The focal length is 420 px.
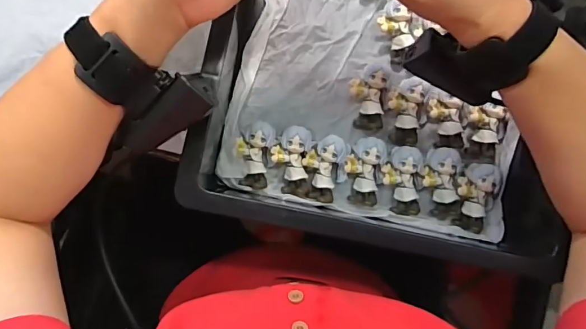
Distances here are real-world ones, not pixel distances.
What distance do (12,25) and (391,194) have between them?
0.396 m

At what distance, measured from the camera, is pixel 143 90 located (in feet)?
0.862

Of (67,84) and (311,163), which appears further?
(311,163)

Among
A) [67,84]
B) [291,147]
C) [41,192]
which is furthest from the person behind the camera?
[291,147]

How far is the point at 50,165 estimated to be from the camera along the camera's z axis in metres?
0.258

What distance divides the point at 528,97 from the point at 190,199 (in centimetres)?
24.1

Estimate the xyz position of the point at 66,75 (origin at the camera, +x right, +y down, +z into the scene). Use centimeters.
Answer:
(-13.5, -5.3, 23.6)

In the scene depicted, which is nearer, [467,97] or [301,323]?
[301,323]

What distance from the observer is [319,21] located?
15.96 inches

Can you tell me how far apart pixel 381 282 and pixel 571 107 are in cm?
28.3

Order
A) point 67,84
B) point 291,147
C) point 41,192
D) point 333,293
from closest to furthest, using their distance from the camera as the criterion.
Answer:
point 67,84 < point 41,192 < point 333,293 < point 291,147

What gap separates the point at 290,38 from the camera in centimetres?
40.3

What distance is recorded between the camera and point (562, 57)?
0.896 ft

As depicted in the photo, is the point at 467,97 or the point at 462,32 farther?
the point at 467,97

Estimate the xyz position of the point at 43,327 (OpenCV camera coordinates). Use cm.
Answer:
(-14.0, 9.2, 22.4)

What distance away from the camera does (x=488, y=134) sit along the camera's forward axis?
0.392 meters

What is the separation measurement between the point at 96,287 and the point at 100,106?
1.057 ft

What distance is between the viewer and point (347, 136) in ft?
1.328

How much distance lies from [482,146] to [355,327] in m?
0.219

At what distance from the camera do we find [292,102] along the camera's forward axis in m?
0.400

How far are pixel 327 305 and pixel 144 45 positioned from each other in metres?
0.216

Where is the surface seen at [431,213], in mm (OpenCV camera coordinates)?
(127, 45, 400)

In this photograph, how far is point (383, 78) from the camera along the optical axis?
0.387m
